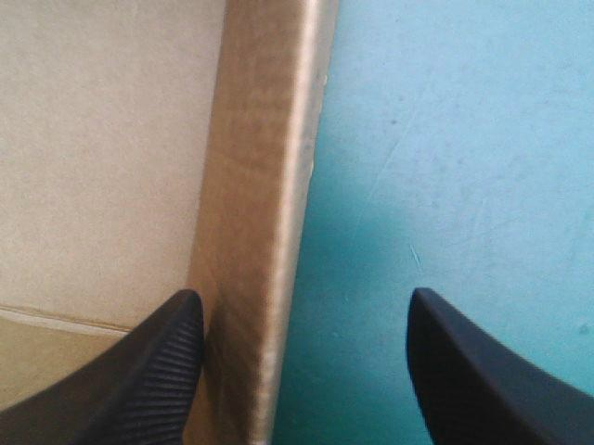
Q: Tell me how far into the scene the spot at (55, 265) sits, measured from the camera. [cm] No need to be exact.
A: 20 centimetres
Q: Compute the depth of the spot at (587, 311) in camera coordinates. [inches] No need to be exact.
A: 8 inches
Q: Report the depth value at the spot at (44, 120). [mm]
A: 189 millimetres
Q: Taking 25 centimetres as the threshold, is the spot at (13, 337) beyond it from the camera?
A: nope
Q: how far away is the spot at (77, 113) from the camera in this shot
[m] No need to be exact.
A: 0.19 metres
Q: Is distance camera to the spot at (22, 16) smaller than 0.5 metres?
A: yep
